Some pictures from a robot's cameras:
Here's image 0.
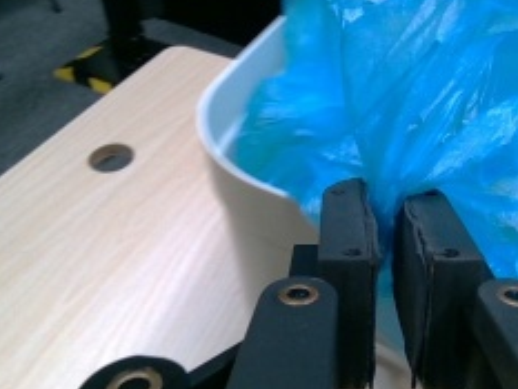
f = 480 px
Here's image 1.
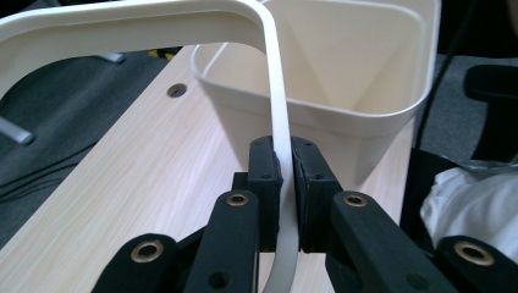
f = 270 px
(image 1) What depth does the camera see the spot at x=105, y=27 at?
Approx. 15.1 cm
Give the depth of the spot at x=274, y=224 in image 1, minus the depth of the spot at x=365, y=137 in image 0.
-2.1 cm
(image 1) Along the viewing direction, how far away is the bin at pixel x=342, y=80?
Approx. 33.2 cm
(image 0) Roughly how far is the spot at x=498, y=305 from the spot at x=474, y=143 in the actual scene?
Approx. 4.8 cm
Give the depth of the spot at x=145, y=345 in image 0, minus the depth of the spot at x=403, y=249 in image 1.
37.0 cm
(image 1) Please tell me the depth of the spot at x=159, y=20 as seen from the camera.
Approx. 15.3 cm
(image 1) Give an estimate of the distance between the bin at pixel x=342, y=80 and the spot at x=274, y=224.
Approx. 29.3 cm
